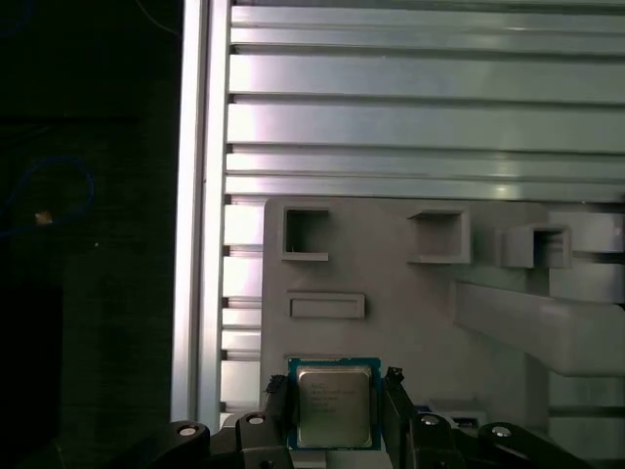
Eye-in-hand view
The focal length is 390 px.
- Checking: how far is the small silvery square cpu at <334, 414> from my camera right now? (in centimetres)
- Around 15.1 cm.
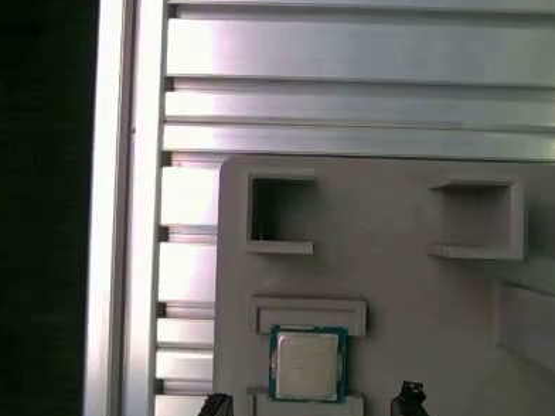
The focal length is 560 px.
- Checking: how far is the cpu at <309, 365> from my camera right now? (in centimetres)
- Around 27.5 cm.
